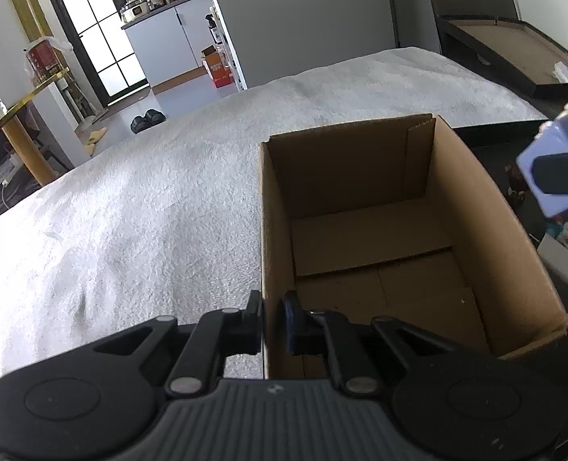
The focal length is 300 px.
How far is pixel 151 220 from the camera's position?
37.8 centimetres

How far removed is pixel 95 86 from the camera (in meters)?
2.463

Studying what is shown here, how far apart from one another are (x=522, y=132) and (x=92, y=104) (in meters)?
3.467

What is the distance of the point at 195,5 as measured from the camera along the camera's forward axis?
190.2 centimetres

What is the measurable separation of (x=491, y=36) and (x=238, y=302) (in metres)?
0.868

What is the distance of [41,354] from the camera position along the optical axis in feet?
0.845

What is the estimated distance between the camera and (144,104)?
7.492 ft

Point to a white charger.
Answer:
[558, 255]

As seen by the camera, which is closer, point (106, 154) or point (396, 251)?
point (396, 251)

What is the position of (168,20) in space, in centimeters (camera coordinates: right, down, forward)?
(-95.3, -176.7, 193.6)

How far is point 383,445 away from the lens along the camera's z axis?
0.041 m

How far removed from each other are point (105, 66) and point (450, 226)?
3.401m

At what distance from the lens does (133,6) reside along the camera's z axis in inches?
70.44

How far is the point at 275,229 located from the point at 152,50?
270.2 centimetres

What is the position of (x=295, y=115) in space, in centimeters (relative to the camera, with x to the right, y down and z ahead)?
(2.0, -19.5, 48.6)

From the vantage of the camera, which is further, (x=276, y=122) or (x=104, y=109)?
(x=104, y=109)

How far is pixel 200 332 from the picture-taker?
0.086 m

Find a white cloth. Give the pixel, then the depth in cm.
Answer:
(116, 219), 40.5 cm

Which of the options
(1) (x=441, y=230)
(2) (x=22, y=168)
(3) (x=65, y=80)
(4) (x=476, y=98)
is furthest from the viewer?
(3) (x=65, y=80)
